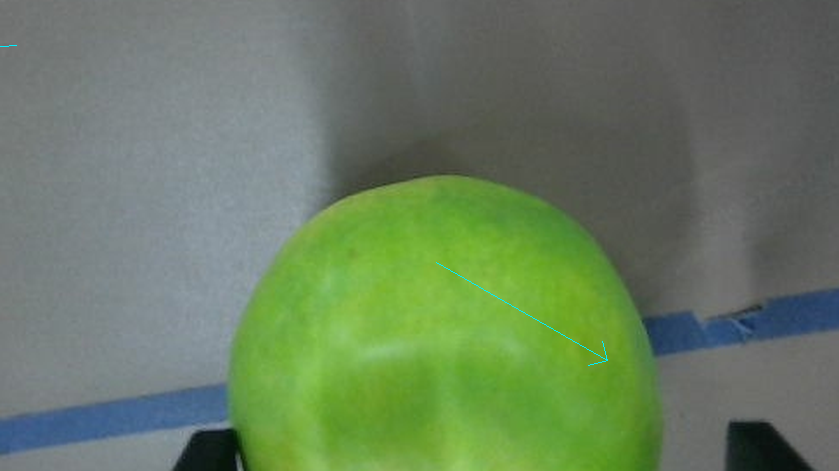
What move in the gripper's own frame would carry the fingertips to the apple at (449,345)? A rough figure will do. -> Left by 7 millimeters, then up by 33 millimeters, then back by 35 millimeters
